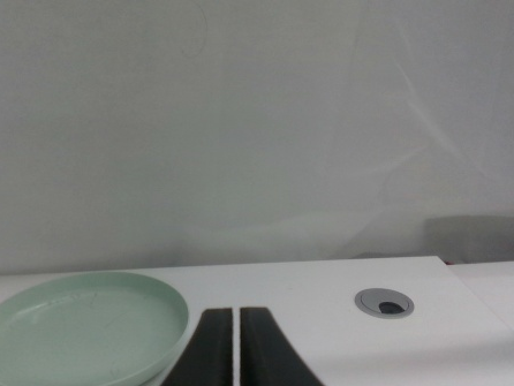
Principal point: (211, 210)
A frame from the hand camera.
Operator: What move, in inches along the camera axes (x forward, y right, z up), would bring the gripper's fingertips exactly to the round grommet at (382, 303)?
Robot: (15.7, 6.4, -2.4)
